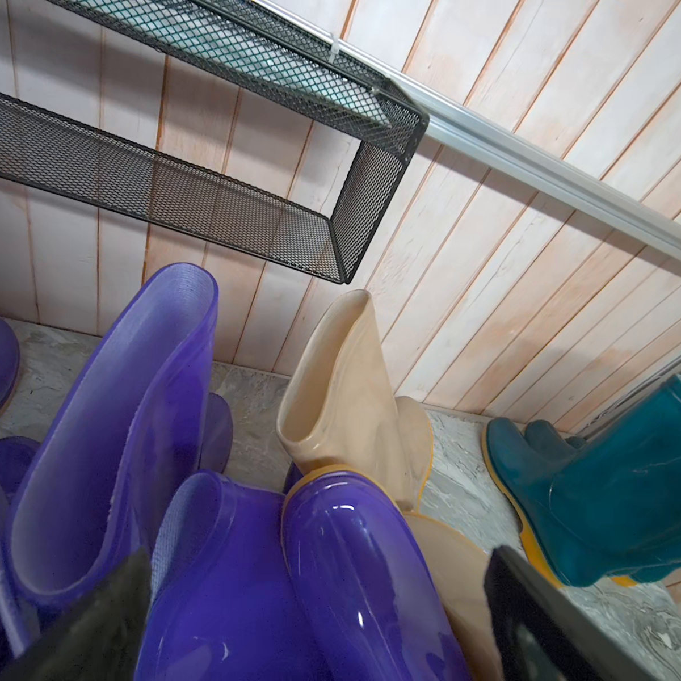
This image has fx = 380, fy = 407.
Question: Which way should I jog the tool to line it up with the beige boot at pixel 341,421, left or right?
Answer: right

Question: Which way should I jog the tool to line it up with the purple boot at pixel 368,597, left or right?
Answer: right

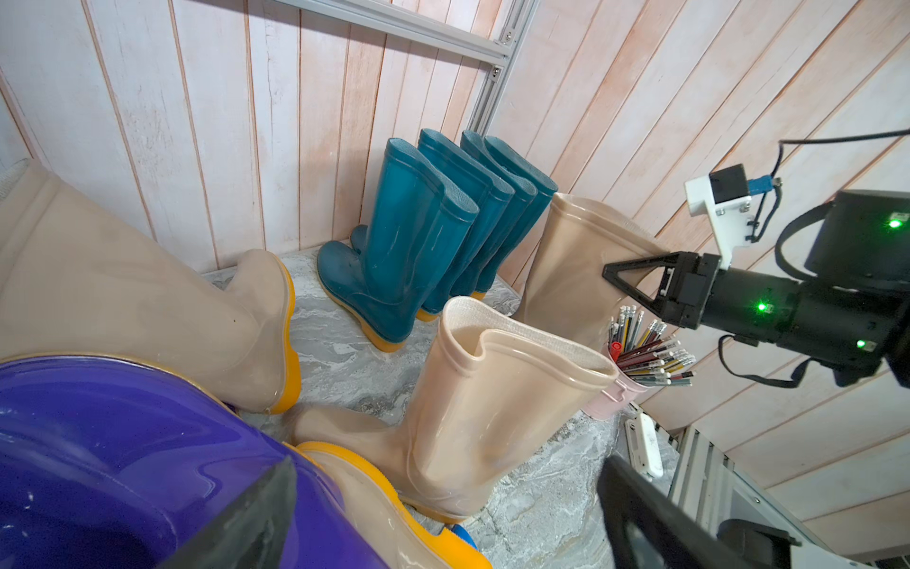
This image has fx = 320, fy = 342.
Question: Which way should I jog the tool to line it up with the glossy dark-teal rubber boot at pixel 380,281, left or right?
Answer: left

Question: Which way should I jog the tool to line it up with the beige rain boot at pixel 570,301, left or right?
Answer: right

